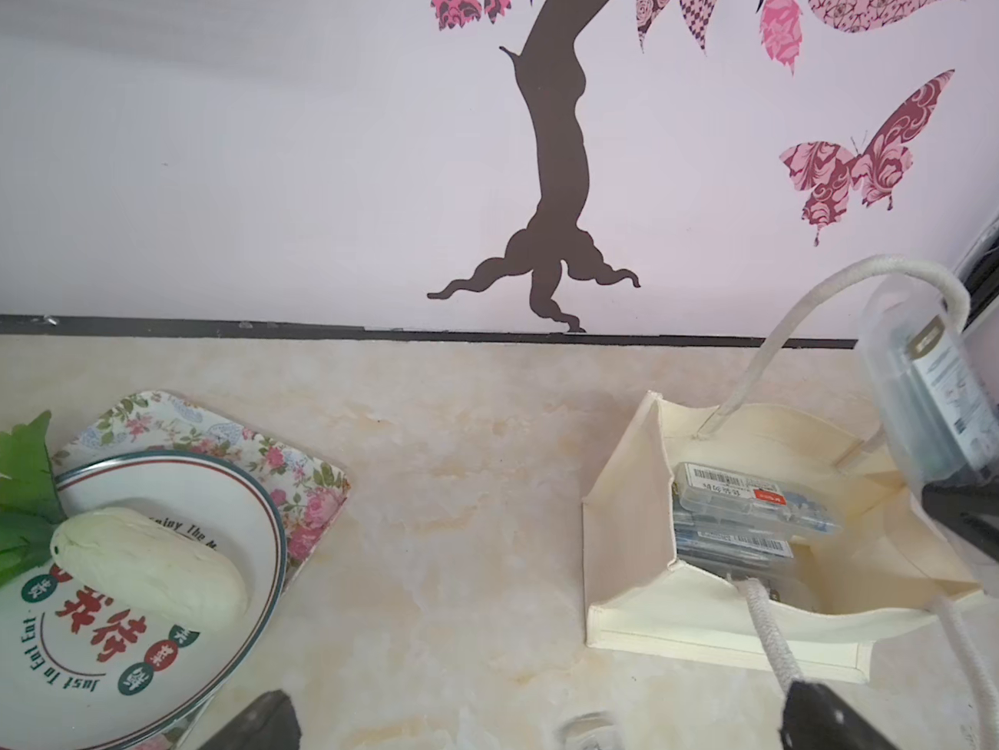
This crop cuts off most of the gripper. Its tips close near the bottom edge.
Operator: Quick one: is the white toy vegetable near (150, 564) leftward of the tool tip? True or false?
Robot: true
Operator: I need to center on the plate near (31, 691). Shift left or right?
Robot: Left, I think.
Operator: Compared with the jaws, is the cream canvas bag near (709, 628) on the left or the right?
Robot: Right, as far as I can tell.
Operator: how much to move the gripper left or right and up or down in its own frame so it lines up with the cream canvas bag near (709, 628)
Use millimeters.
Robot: In the end effector's frame, pointing the fingers straight at the cream canvas bag near (709, 628) calls for a shift of 127 mm to the right and 200 mm down.
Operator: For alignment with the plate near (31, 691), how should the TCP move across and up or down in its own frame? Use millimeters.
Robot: To center the plate near (31, 691) on the tool axis, the gripper moves 298 mm to the left and 178 mm down.
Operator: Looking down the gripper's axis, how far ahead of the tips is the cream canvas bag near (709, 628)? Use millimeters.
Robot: Around 211 mm to go.
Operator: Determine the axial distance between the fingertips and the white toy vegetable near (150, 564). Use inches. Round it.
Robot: Estimated 7 in.
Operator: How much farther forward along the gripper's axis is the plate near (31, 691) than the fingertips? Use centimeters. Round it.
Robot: That'd be 15 cm.
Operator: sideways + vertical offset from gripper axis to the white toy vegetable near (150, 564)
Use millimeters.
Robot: Move the gripper 236 mm to the left and 123 mm down.
